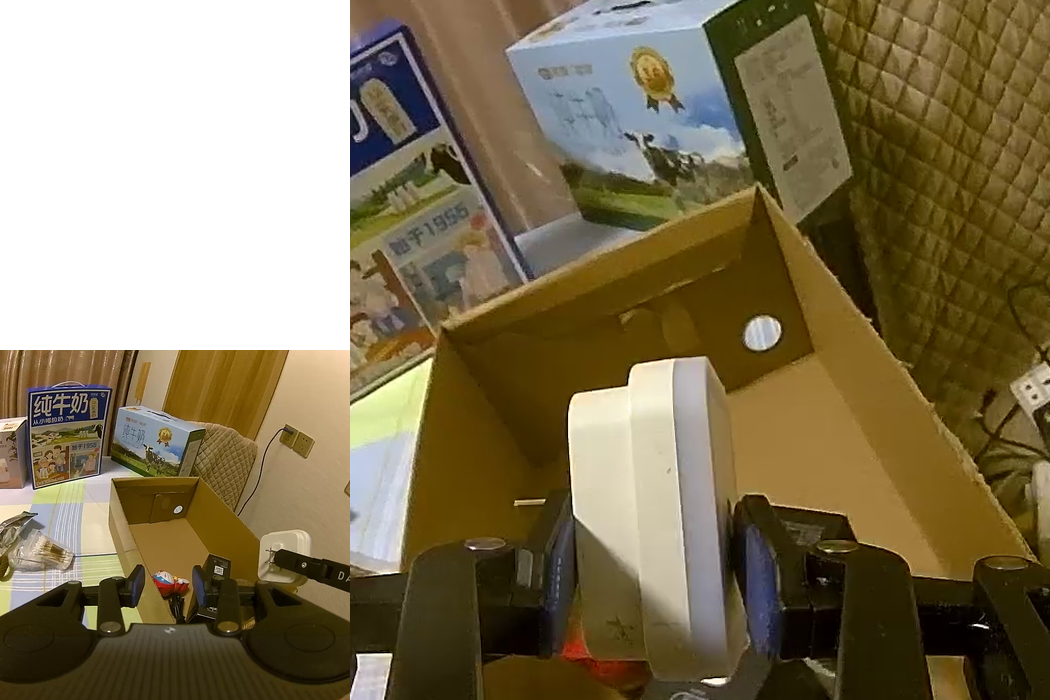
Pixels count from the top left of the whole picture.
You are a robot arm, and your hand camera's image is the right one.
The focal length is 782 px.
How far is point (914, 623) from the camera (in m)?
0.075
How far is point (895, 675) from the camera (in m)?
0.066
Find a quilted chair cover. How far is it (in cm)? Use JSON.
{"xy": [971, 107], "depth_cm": 73.3}
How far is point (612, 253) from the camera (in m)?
0.455
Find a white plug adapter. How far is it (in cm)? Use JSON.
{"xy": [659, 512], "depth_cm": 12.6}
